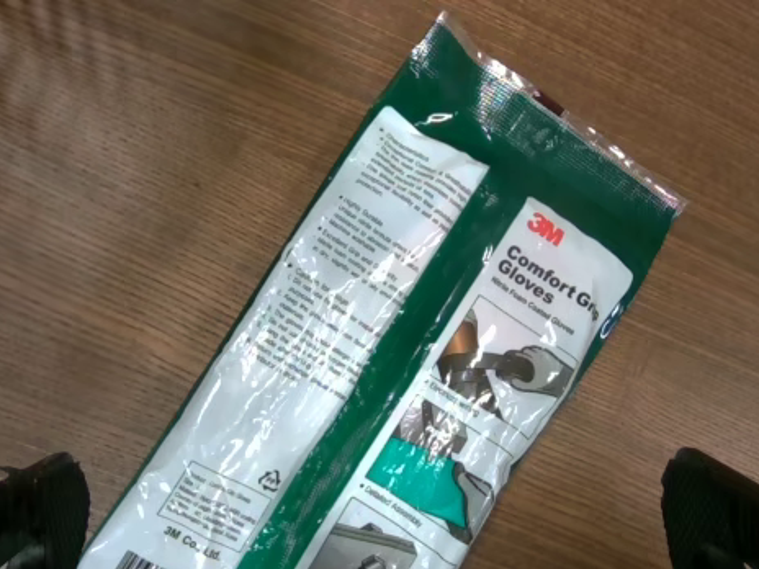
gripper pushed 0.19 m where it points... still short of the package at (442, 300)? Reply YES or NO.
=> NO
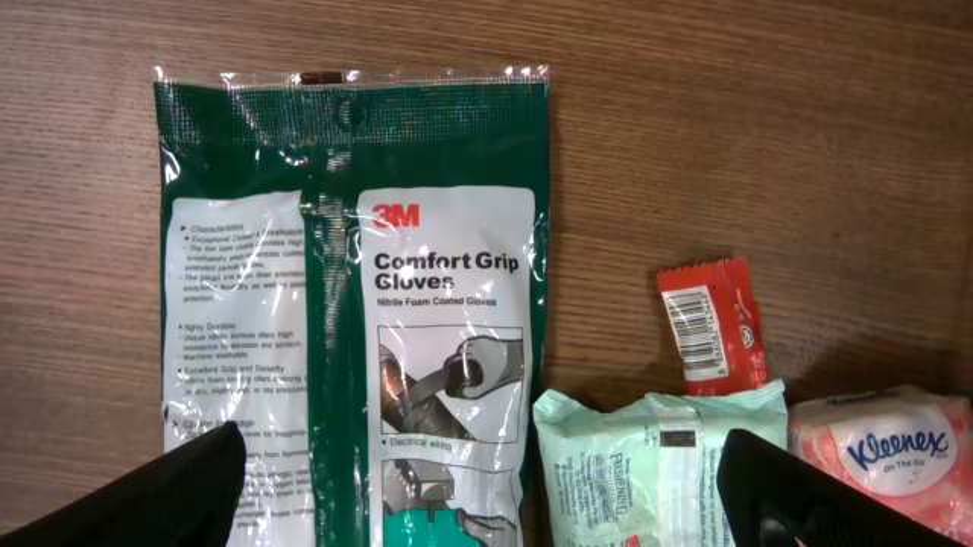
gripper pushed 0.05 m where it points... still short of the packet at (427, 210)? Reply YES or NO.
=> YES
